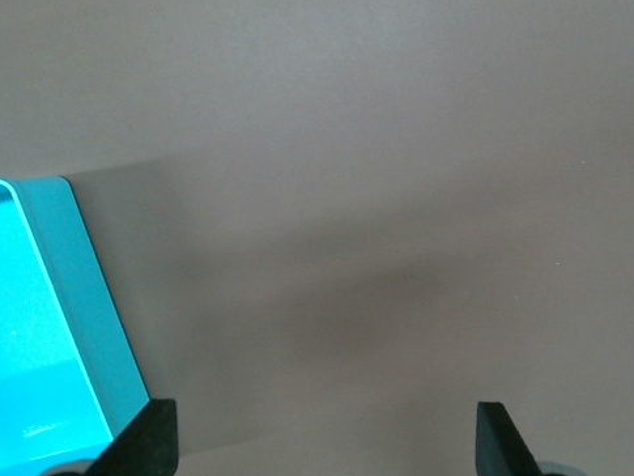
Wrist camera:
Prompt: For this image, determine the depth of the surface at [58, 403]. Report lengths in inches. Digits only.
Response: 23.3

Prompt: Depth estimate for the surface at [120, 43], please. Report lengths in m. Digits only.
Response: 0.500

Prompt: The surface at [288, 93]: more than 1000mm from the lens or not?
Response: no

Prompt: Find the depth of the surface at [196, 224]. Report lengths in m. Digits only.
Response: 0.541

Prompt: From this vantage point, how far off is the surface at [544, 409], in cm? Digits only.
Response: 57.9

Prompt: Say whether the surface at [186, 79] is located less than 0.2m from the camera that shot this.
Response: no

